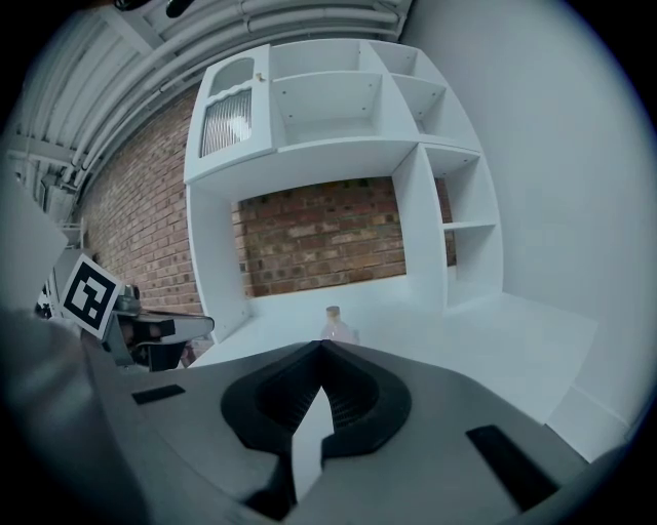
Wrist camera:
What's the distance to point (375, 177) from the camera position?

about 63.2 cm

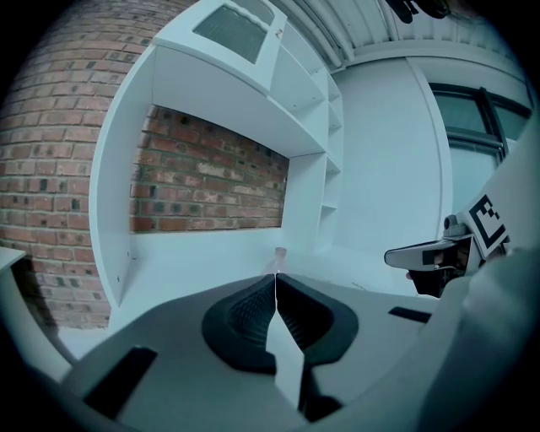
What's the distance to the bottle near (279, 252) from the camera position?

about 32.6 cm

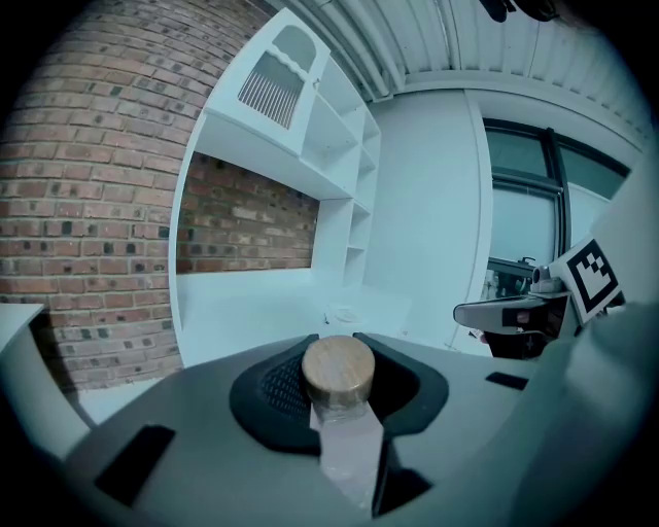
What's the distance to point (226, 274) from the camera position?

about 54.3 cm

